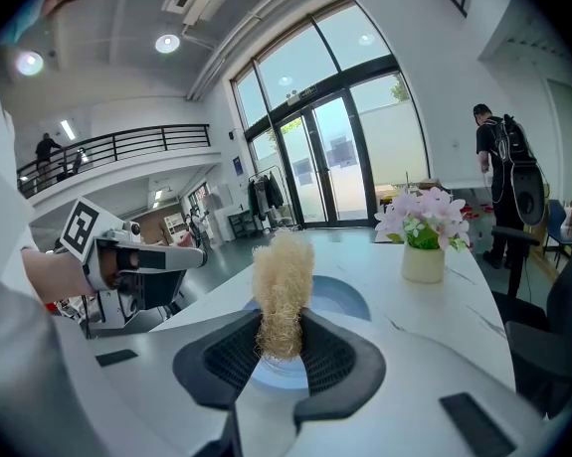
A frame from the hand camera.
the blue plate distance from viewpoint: 0.29 m
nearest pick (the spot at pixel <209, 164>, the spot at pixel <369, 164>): the spot at pixel <369, 164>
